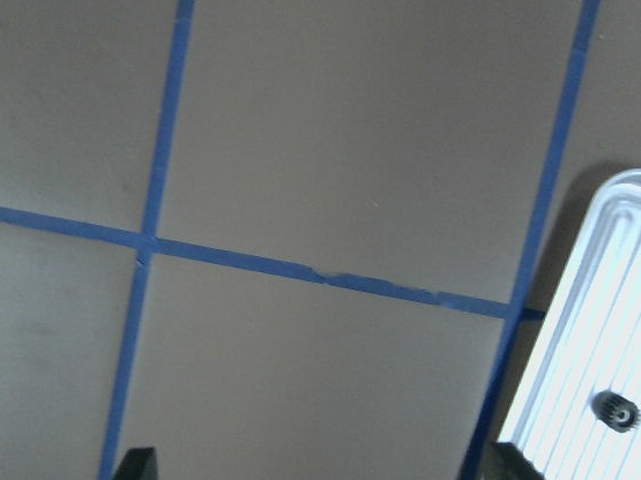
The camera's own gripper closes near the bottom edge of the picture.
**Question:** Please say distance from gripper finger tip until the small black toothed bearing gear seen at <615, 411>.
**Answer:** 27.4 cm

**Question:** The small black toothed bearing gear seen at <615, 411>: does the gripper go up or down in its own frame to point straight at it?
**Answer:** down

